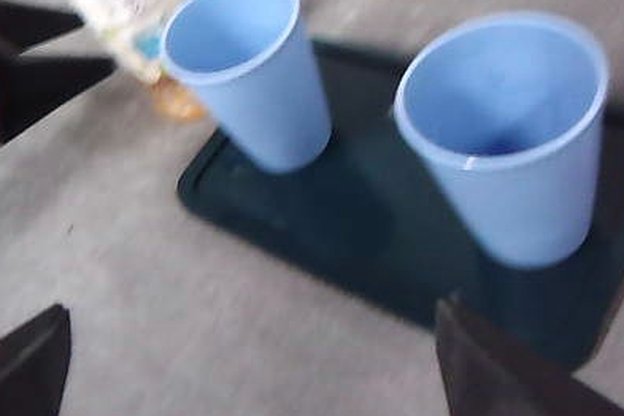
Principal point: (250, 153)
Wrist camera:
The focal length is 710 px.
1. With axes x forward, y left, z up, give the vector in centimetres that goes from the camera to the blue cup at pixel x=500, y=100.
(35.4, -12.3, 2.6)
